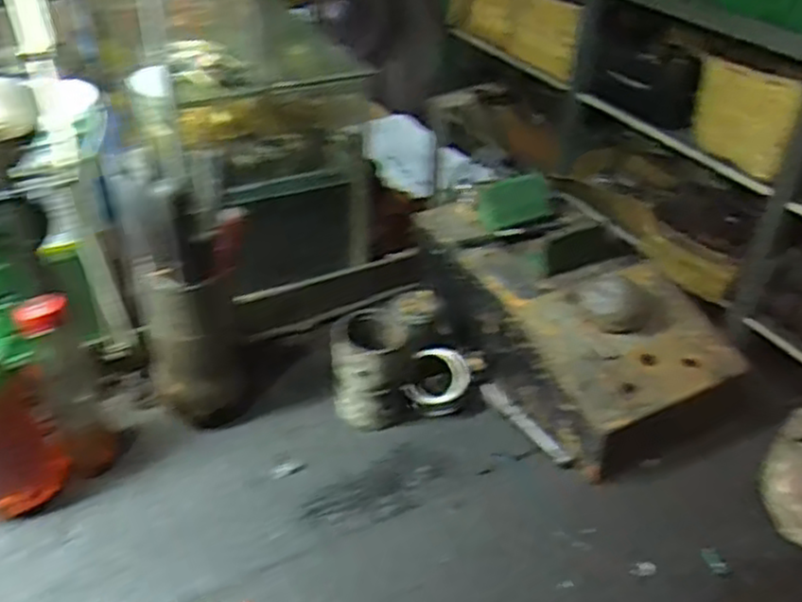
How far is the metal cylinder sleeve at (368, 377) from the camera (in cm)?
75.5
